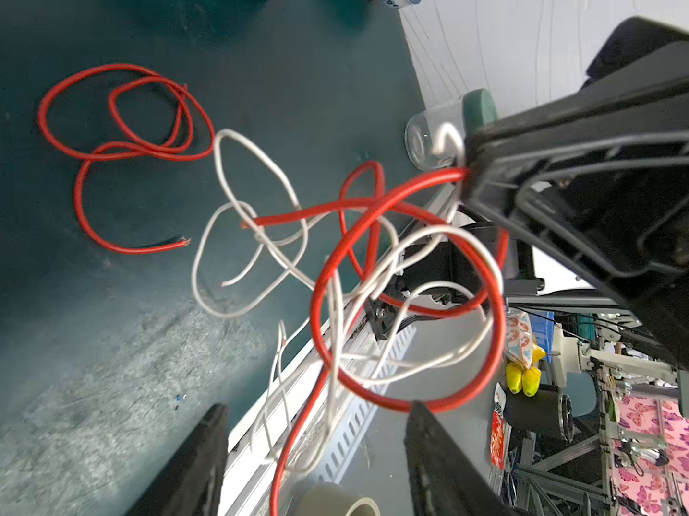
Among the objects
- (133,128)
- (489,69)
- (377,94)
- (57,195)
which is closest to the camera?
(57,195)

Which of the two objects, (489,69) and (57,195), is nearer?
(57,195)

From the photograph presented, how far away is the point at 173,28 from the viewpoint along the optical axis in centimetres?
21.6

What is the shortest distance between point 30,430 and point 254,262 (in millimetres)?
159

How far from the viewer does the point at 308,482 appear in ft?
0.96

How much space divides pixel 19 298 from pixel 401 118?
0.48 meters

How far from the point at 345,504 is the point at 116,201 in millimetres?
257

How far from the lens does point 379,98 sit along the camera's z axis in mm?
445

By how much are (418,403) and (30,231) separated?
0.20 meters

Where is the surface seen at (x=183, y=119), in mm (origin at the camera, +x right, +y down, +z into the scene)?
(-117, -94, 219)

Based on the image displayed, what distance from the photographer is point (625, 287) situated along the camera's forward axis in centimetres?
11.4

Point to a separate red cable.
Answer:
[120, 148]

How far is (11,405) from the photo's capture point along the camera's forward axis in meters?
0.14

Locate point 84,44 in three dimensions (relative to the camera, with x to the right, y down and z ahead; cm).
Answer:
(-15.6, -12.0, 17.3)

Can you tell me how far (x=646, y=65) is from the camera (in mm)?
96

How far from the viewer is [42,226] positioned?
15.5 cm

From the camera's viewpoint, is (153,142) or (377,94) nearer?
(153,142)

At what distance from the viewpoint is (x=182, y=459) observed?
0.07 metres
